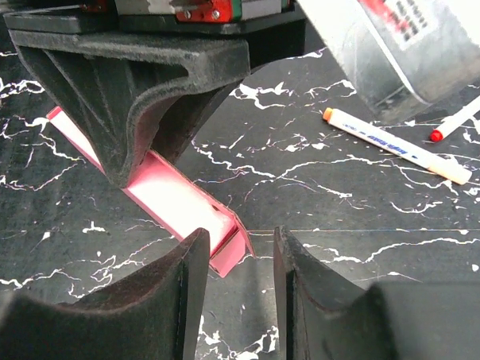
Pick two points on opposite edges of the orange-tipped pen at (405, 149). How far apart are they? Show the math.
True size ≈ 12.4 cm
Opposite edges: (323, 112), (469, 178)
Apparent size = √((469 - 323)² + (178 - 112)²) = 160 px
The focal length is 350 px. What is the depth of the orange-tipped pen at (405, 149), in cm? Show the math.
Depth = focal length · true size / apparent size = 350 · 12.4 / 160 = 27.1 cm
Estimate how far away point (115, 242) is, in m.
0.25
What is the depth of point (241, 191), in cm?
26.6
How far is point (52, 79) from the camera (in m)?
0.14
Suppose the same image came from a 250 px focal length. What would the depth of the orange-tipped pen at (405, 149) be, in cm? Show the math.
Depth = focal length · true size / apparent size = 250 · 12.4 / 160 = 19.4 cm
